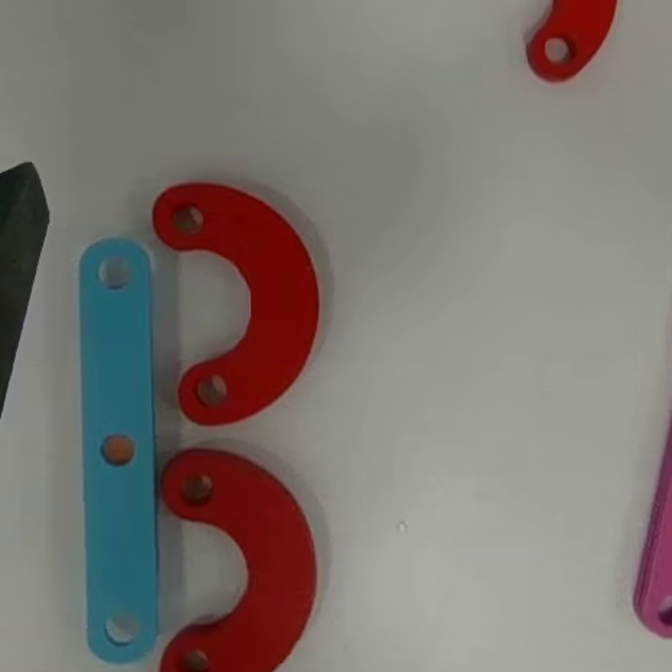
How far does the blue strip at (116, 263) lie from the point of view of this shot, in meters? 0.271m.
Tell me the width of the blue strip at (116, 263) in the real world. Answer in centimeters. I'd put it at 2.1cm.
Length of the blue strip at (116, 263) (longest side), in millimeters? Roughly 119mm at its longest.
